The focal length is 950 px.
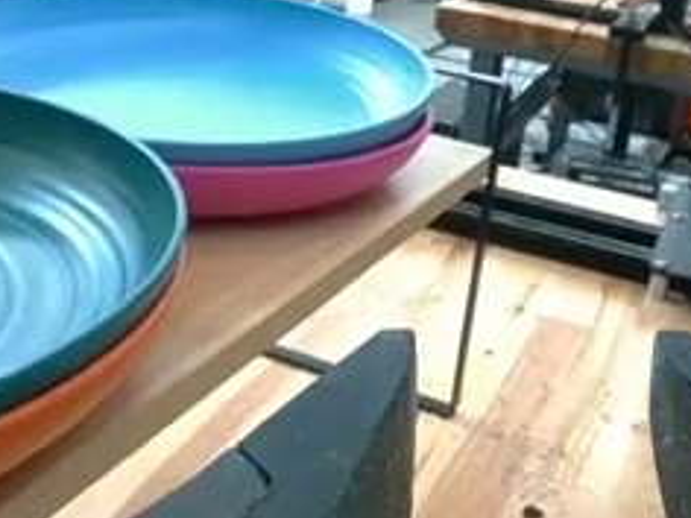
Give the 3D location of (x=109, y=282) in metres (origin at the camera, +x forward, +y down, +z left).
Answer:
(0.246, 0.006, 0.058)

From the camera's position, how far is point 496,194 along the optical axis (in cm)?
74.7

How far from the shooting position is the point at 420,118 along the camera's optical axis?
14.25 inches

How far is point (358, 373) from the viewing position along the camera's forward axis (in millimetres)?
92

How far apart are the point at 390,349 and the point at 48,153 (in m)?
0.215

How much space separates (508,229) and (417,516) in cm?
32.0

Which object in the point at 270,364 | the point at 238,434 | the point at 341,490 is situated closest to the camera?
the point at 341,490

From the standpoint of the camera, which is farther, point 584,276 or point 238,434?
point 584,276

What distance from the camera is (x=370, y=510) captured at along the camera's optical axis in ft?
0.250

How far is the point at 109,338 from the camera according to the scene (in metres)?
0.193

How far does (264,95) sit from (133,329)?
232 millimetres

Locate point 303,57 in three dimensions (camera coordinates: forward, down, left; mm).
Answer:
(436, -93, 18)

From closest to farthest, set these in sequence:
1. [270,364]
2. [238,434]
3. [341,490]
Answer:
[341,490] < [238,434] < [270,364]

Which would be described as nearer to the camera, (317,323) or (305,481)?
(305,481)

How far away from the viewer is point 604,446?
18.88 inches

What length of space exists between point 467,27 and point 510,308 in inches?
46.46

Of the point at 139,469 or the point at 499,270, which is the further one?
the point at 499,270

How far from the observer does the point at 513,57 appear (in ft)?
5.551

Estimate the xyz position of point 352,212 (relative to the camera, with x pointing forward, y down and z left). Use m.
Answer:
(0.350, -0.017, -0.004)

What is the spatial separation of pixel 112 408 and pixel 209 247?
0.092m

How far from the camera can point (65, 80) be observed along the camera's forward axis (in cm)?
40.4

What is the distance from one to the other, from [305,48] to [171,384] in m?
0.234

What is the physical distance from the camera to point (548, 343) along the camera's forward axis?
22.63 inches
